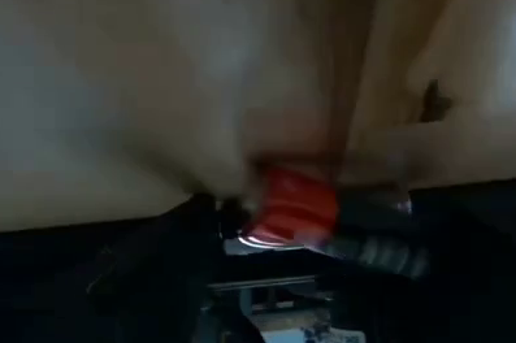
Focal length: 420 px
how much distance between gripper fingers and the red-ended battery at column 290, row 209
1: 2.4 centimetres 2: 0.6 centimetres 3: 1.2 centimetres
1
